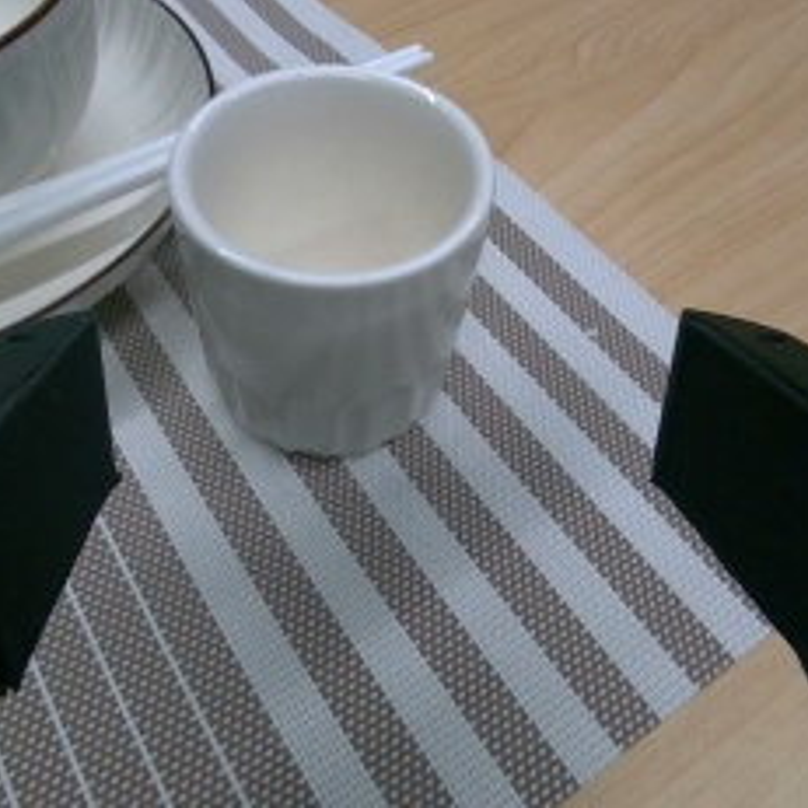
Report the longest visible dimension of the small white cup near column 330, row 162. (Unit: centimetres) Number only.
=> 8.6
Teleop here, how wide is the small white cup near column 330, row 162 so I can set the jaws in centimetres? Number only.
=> 5.6
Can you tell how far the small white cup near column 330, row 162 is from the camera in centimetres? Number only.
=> 17.4
